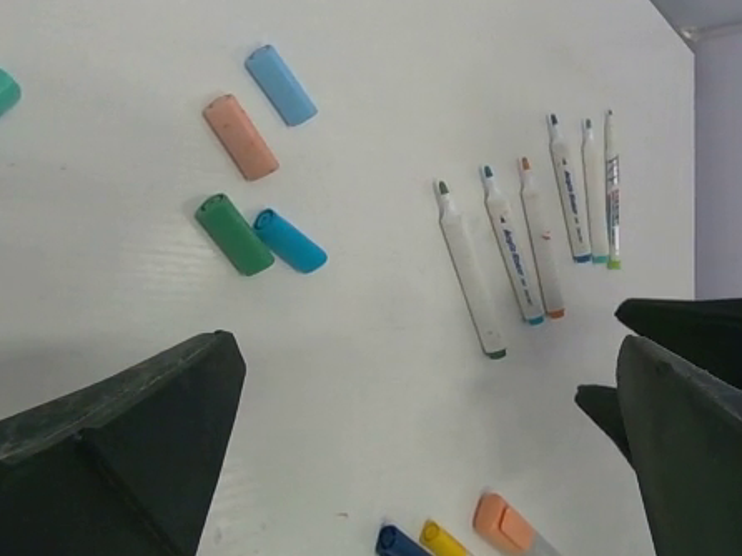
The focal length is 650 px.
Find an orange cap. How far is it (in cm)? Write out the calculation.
Pixel: (503, 528)
Edge pixels: (487, 540), (517, 511)
Size in the image = sqrt((517 - 487)^2 + (540 - 511)^2) = 42 px
Actual size: about 2.4 cm
Distance = focal length * actual size / size in the image = 650 * 2.4 / 42 = 37.1 cm
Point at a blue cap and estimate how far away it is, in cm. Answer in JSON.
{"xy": [396, 548], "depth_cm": 30.0}
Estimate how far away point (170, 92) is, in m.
0.217
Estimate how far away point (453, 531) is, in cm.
35.2
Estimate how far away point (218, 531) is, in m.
0.231
